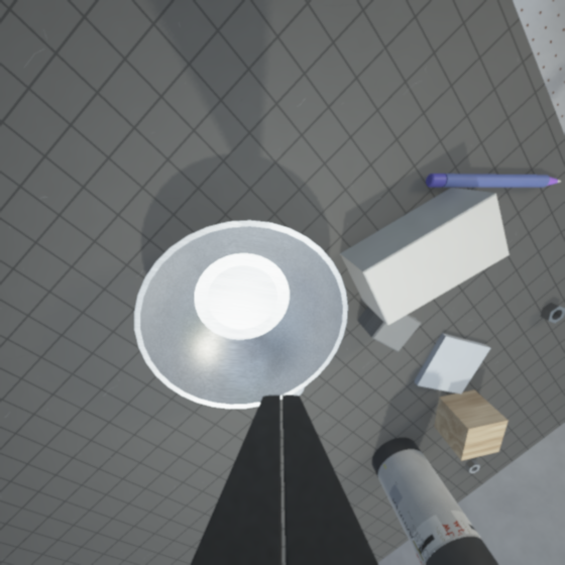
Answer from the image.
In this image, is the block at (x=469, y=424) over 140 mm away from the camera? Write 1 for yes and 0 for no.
1
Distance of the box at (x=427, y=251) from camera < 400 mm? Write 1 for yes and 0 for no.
1
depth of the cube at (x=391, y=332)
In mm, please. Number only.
233
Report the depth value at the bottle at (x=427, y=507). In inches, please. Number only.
10.3
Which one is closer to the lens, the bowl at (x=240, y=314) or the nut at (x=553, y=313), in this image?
bowl
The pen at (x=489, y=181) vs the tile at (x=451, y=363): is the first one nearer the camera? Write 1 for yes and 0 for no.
1
